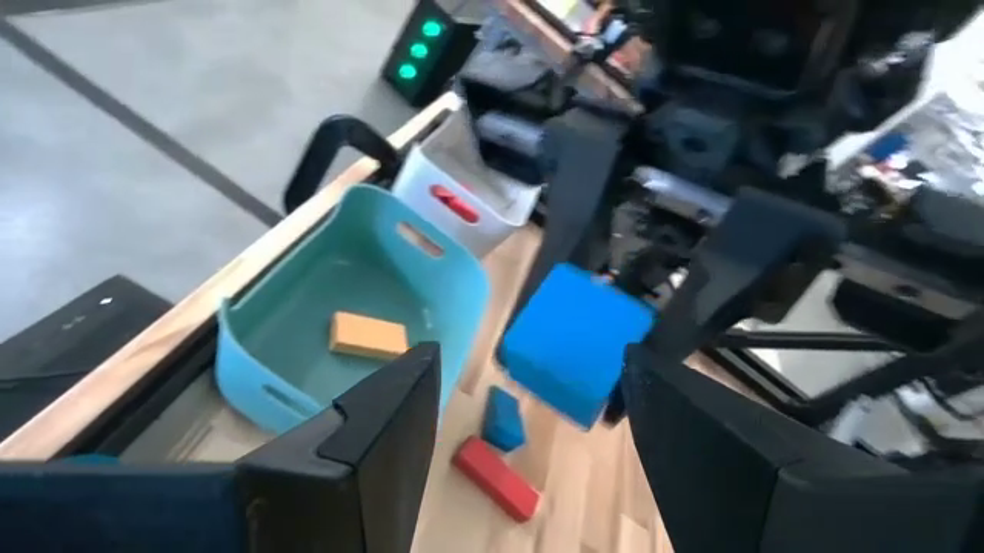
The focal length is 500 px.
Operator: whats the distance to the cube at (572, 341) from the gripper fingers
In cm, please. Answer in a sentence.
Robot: Measured from the fingertips, the cube at (572, 341) is 3.5 cm away.
